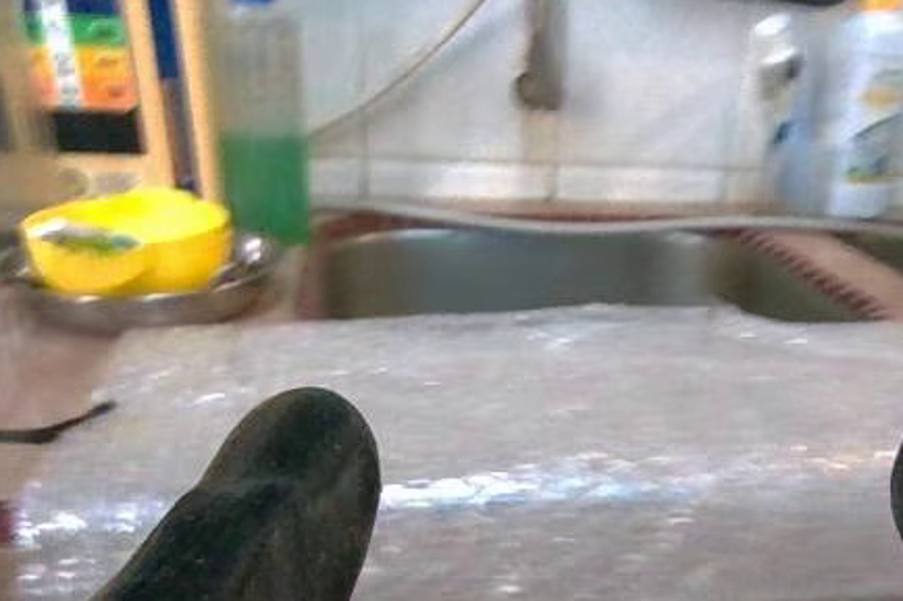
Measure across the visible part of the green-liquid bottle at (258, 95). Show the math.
Real span ≈ 5.7 cm
Endpoints: (222, 98), (303, 93)
Span in pixels = sqrt((303 - 222)^2 + (98 - 93)^2) = 81 px
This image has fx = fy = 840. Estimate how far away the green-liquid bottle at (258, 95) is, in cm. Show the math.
Depth = focal length * real span / span in pixels = 840 * 5.7 / 81 = 59.1 cm
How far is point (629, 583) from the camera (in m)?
0.36
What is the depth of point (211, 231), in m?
0.49
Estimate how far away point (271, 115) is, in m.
0.61
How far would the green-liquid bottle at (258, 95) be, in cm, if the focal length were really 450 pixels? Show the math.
Depth = focal length * real span / span in pixels = 450 * 5.7 / 81 = 31.7 cm
